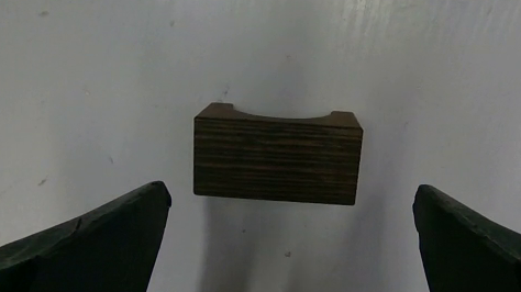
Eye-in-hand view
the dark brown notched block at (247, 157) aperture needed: 30 millimeters.
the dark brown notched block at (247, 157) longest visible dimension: 59 millimeters.
